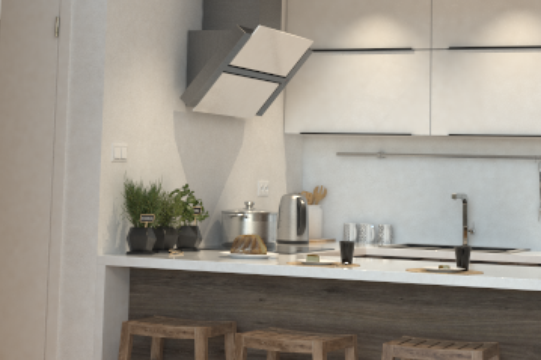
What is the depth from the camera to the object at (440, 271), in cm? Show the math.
Edges: (407, 269), (483, 272)
Real size across the view ≈ 29.6 cm
Apparent size = √((483 − 407)² + (272 − 269)²) = 76 px
Focal length ≈ 1340 px
Distance from the camera = focal length × real size / apparent size = 1340 × 29.6 / 76 = 521.9 cm
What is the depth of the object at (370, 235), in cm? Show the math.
Edges: (342, 233), (393, 234)
Real size across the view ≈ 28.8 cm
Apparent size = √((393 − 342)² + (234 − 233)²) = 51 px
Distance from the camera = focal length × real size / apparent size = 1340 × 28.8 / 51 = 756.7 cm
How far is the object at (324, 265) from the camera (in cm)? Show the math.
Edges: (287, 264), (361, 265)
Real size across the view ≈ 30.5 cm
Apparent size = √((361 − 287)² + (265 − 264)²) = 74 px
Distance from the camera = focal length × real size / apparent size = 1340 × 30.5 / 74 = 552.3 cm
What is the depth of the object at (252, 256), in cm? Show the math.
Edges: (220, 255), (277, 256)
Real size across the view ≈ 25.0 cm
Apparent size = √((277 − 220)² + (256 − 255)²) = 57 px
Distance from the camera = focal length × real size / apparent size = 1340 × 25.0 / 57 = 587.7 cm
